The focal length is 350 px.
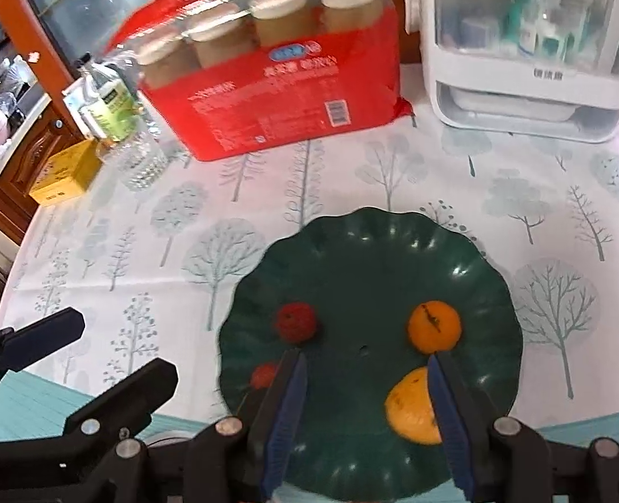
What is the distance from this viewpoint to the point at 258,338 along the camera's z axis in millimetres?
290

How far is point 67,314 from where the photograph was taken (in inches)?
6.14

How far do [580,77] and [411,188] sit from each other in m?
0.219

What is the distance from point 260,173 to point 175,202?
12.3 cm

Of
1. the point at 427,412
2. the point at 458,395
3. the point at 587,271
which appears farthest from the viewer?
the point at 587,271

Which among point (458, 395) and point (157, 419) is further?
point (157, 419)

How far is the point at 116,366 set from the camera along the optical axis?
13.03 inches

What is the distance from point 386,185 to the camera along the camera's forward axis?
0.353m

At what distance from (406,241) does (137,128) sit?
0.455 m

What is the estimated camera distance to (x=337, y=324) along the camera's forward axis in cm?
28.2

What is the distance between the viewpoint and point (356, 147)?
39.4cm

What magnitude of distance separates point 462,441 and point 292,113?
37.5cm

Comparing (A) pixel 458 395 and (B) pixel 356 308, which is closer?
(A) pixel 458 395

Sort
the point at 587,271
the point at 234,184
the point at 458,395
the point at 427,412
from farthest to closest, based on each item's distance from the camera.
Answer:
the point at 234,184
the point at 587,271
the point at 427,412
the point at 458,395

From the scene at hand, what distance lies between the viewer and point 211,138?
40.9 centimetres

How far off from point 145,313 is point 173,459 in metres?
0.321

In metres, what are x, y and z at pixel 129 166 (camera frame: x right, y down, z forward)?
(-0.271, -0.126, 0.460)

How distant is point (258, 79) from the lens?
332 mm

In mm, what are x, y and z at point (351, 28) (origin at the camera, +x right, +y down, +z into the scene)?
(31, -212, 281)

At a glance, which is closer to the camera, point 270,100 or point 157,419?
point 157,419

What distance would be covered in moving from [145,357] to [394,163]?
0.338m

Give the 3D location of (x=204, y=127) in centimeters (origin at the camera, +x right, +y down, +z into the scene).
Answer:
(-12.9, -14.8, 38.8)

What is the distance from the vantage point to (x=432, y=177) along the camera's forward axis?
1.124ft
